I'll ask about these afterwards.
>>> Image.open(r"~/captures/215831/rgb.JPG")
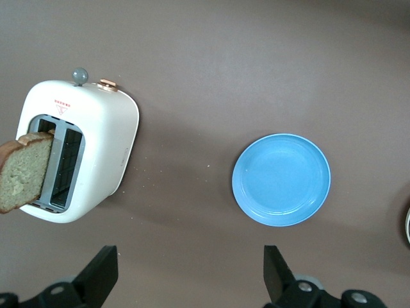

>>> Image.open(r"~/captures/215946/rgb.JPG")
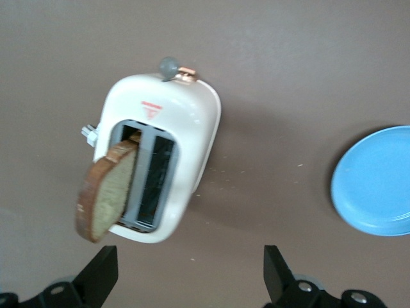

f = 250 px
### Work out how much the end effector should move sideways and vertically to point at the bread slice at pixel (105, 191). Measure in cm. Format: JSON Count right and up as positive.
{"right_cm": -9.6, "up_cm": 1.7}

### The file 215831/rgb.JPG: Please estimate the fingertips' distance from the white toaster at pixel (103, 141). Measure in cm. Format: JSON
{"answer_cm": 27.3}

